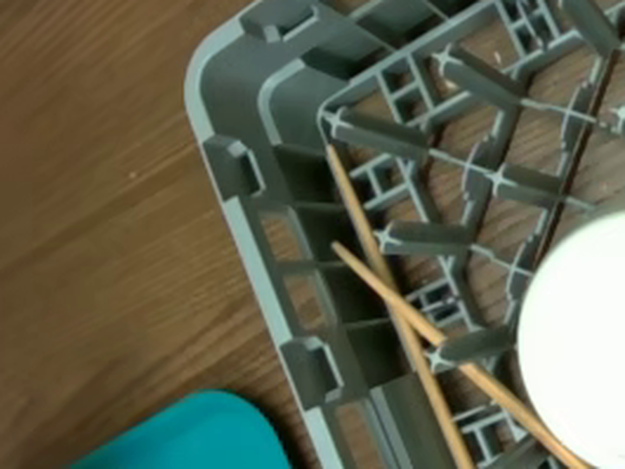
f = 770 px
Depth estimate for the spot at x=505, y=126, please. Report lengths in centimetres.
Roughly 36.5 cm.
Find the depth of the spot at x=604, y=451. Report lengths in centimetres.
That's 25.1 cm.
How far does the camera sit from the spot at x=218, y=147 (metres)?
Its depth is about 0.351 m.
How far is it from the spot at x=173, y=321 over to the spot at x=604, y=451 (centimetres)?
That's roughly 30.4 cm.
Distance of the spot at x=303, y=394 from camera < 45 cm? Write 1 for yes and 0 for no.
1
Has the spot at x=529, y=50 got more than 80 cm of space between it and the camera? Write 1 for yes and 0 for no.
0
